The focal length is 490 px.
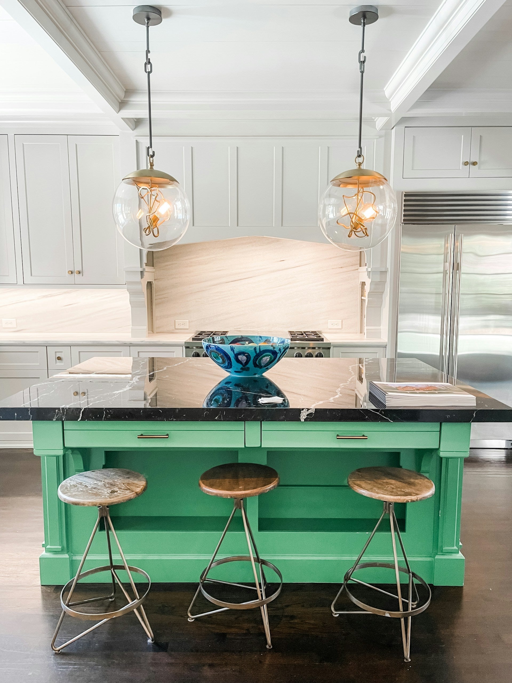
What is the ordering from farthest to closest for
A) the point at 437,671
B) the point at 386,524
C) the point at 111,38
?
1. the point at 111,38
2. the point at 386,524
3. the point at 437,671

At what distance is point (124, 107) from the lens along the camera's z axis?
360 cm

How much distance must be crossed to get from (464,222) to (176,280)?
2.50m

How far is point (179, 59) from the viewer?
2.98m

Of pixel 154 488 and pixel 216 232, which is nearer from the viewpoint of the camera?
pixel 154 488

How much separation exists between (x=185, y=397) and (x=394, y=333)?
2.44 metres

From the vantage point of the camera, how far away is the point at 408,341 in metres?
3.95

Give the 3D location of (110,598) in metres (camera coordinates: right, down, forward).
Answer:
(-0.62, 1.09, 2.08)

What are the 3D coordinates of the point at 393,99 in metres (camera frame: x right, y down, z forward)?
(0.97, -1.71, 3.46)

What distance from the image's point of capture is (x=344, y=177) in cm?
209

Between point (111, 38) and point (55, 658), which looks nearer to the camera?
point (55, 658)

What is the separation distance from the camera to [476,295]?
3.88m

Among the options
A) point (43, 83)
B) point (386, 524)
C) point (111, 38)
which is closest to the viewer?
point (386, 524)

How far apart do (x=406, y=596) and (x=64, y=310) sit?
3.73 meters

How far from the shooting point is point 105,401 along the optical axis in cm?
190

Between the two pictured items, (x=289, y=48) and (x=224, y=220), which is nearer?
(x=289, y=48)

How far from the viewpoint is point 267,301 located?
4.58 m

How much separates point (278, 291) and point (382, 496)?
119 inches

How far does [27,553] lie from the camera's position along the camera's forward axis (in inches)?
96.7

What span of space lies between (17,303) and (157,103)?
7.36 feet

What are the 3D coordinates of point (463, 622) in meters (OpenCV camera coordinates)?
(0.83, 1.13, 1.97)

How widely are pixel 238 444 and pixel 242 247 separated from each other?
2907mm

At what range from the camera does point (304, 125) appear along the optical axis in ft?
12.7
